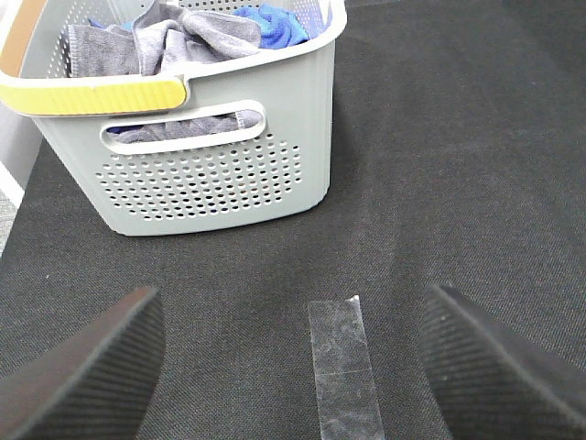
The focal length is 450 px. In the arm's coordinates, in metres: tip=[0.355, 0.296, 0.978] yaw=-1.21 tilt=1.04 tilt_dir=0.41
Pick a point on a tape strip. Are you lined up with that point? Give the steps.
Tape strip: at (343, 366)
Going straight down, the gripper lands: below the image
Gap right in the image ~ 0.025 m
Gap up in the image ~ 0.067 m
Image right, in the arm's axes = (cos(yaw), sin(yaw)) = (cos(-1.21), sin(-1.21)) = (0.353, -0.936)
Image up, in the arm's axes = (-sin(yaw), cos(yaw)) = (0.936, 0.353)
Move = gap right * image right + gap up * image up = 0.025 * (0.353, -0.936) + 0.067 * (0.936, 0.353) = (0.072, 0.000) m
Goal = tip + move = (0.355, 0.296) + (0.072, 0.000) = (0.427, 0.296) m
Distance to move = sqrt(0.072**2 + 0.000**2) = 0.072 m
Lined up (within 0.02 m)? 0.072 >= 0.02, so no
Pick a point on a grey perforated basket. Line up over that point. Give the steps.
Grey perforated basket: at (210, 175)
Going straight down, the gripper lands: below the image
Gap right in the image ~ -0.079 m
Gap up in the image ~ 0.202 m
Image right, in the arm's axes = (cos(yaw), sin(yaw)) = (cos(-1.21), sin(-1.21)) = (0.353, -0.936)
Image up, in the arm's axes = (-sin(yaw), cos(yaw)) = (0.936, 0.353)
Move = gap right * image right + gap up * image up = -0.079 * (0.353, -0.936) + 0.202 * (0.936, 0.353) = (0.161, 0.145) m
Goal = tip + move = (0.355, 0.296) + (0.161, 0.145) = (0.516, 0.441) m
Distance to move = sqrt(0.161**2 + 0.145**2) = 0.217 m
Lined up already (within 0.02 m)? 0.217 >= 0.02, so no
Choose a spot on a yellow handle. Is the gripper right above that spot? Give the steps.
Yellow handle: at (92, 92)
Going straight down, the gripper lands: below the image
Gap right in the image ~ -0.135 m
Gap up in the image ~ 0.191 m
Image right, in the arm's axes = (cos(yaw), sin(yaw)) = (cos(-1.21), sin(-1.21)) = (0.353, -0.936)
Image up, in the arm's axes = (-sin(yaw), cos(yaw)) = (0.936, 0.353)
Move = gap right * image right + gap up * image up = -0.135 * (0.353, -0.936) + 0.191 * (0.936, 0.353) = (0.131, 0.194) m
Goal = tip + move = (0.355, 0.296) + (0.131, 0.194) = (0.486, 0.490) m
Distance to move = sqrt(0.131**2 + 0.194**2) = 0.234 m
Lined up (within 0.02 m)? 0.234 >= 0.02, so no
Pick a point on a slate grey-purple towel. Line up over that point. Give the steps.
Slate grey-purple towel: at (175, 41)
Going straight down, the gripper lands: below the image
Gap right in the image ~ -0.129 m
Gap up in the image ~ 0.370 m
Image right, in the arm's axes = (cos(yaw), sin(yaw)) = (cos(-1.21), sin(-1.21)) = (0.353, -0.936)
Image up, in the arm's axes = (-sin(yaw), cos(yaw)) = (0.936, 0.353)
Move = gap right * image right + gap up * image up = -0.129 * (0.353, -0.936) + 0.370 * (0.936, 0.353) = (0.301, 0.251) m
Goal = tip + move = (0.355, 0.296) + (0.301, 0.251) = (0.656, 0.547) m
Distance to move = sqrt(0.301**2 + 0.251**2) = 0.392 m
Lined up already (within 0.02 m)? 0.392 >= 0.02, so no
